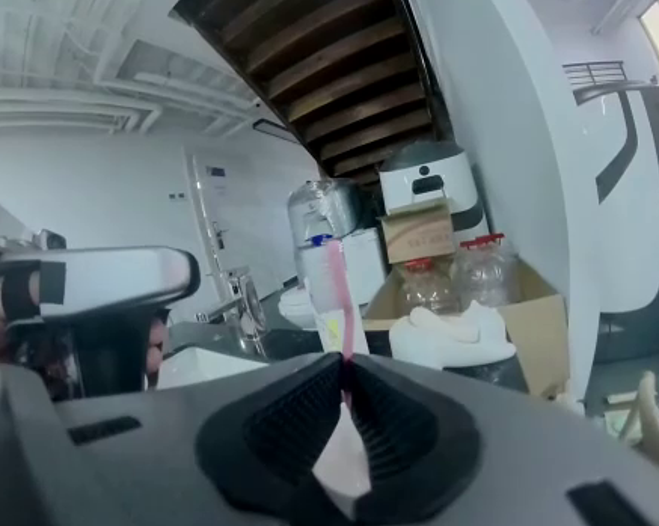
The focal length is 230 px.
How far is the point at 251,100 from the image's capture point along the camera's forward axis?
2.163 meters

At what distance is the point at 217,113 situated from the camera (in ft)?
7.722

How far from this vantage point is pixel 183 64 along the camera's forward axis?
1.475 m

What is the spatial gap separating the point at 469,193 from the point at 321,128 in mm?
1517

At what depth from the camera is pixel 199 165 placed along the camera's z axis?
8.019 feet

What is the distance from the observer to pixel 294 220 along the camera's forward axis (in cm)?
159.6

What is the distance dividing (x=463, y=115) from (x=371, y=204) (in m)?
0.879

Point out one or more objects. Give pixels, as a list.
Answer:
- pink toothbrush [338,273]

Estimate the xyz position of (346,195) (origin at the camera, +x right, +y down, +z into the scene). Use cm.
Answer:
(10.6, -45.2, 147.1)

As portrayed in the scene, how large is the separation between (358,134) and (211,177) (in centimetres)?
183.6

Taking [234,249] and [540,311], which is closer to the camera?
[540,311]

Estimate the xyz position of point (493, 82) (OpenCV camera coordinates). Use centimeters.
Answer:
(51.6, -58.3, 48.8)

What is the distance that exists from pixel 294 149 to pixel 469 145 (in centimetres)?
335.7

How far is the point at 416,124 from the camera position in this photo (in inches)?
68.10

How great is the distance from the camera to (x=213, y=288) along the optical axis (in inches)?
96.88

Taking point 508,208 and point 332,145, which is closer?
point 508,208

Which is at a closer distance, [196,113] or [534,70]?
[534,70]

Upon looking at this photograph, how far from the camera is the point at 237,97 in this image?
2022 mm
